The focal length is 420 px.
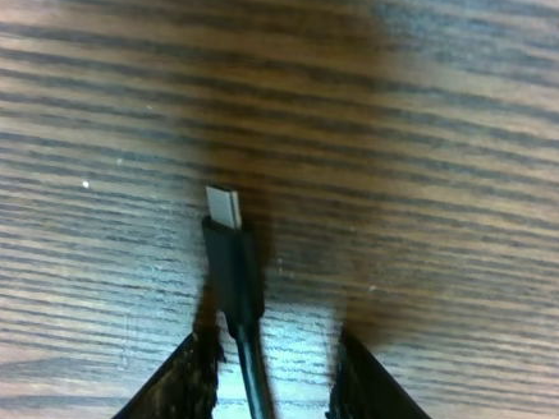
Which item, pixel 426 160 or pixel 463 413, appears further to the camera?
pixel 463 413

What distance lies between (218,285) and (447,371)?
0.058 m

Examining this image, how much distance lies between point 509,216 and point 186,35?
7.0 centimetres

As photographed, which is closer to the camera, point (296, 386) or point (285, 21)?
point (285, 21)

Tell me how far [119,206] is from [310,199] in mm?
39

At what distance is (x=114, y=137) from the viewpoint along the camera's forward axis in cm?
7.9

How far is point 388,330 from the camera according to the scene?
3.69 inches

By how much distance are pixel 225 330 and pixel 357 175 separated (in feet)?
0.153

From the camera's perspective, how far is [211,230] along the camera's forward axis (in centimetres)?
8.3

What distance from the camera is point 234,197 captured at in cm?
8.1

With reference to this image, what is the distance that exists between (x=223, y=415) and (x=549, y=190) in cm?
9.1

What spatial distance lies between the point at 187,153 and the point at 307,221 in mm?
27

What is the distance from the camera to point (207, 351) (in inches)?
3.32

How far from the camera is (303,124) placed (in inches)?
3.00

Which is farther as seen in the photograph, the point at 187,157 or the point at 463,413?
the point at 463,413

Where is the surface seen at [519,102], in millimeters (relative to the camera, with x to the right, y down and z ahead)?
(43, -19, 73)

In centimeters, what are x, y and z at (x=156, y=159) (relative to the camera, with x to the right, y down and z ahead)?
(-2.4, -1.0, 8.0)

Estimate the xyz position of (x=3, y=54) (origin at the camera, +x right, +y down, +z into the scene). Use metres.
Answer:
(-0.049, -0.028, 0.074)

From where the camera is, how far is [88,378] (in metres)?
0.103

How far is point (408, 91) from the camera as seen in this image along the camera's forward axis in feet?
0.240

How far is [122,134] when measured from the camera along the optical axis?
0.079m
